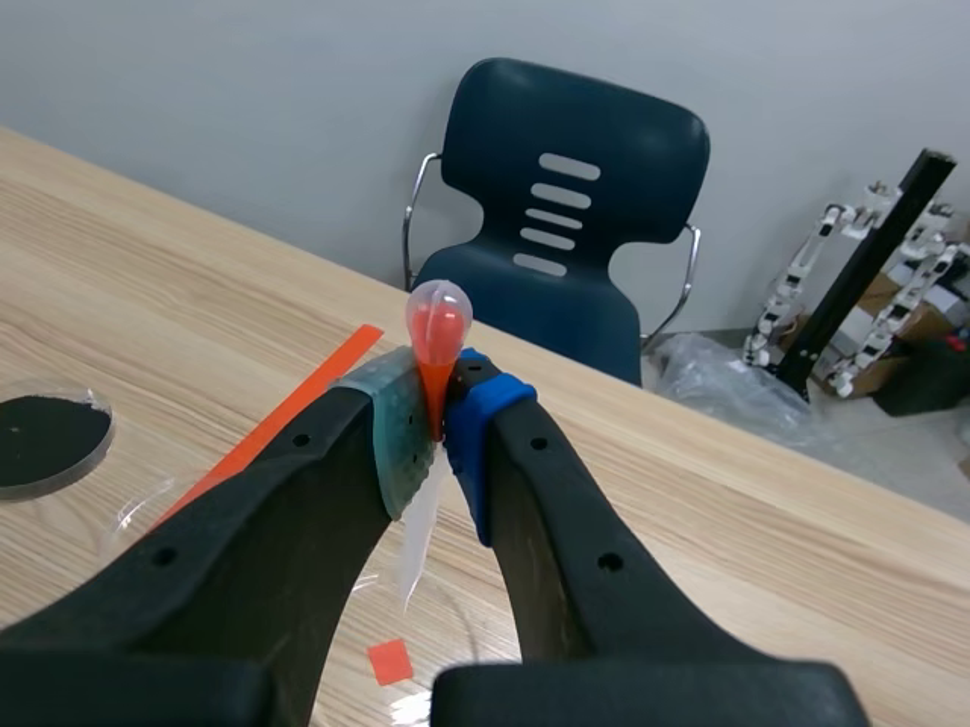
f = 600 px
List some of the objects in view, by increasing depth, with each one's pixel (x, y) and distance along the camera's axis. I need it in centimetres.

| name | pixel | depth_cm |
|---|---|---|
| orange square | [390, 661] | 30.9 |
| clear petri dish | [435, 632] | 32.6 |
| clear petri dish | [135, 518] | 33.7 |
| petri dish with black powder | [53, 435] | 35.8 |
| orange strip | [362, 338] | 49.3 |
| dark blue chair | [566, 170] | 104.1 |
| cardboard box | [884, 283] | 157.6 |
| clear plastic bag | [702, 374] | 158.2 |
| cardboard box | [872, 305] | 161.0 |
| cardboard box | [926, 323] | 168.6 |

